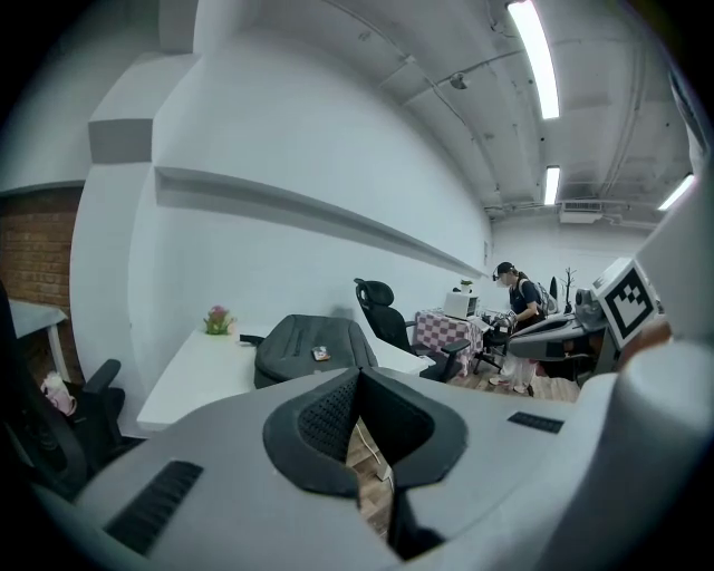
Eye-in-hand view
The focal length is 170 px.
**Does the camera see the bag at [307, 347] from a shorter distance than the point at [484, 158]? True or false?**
True.

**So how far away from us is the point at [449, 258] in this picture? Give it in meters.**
2.20m.

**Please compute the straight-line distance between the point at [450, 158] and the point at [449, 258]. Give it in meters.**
1.56m.

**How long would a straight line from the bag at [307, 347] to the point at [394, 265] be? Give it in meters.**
1.24m.

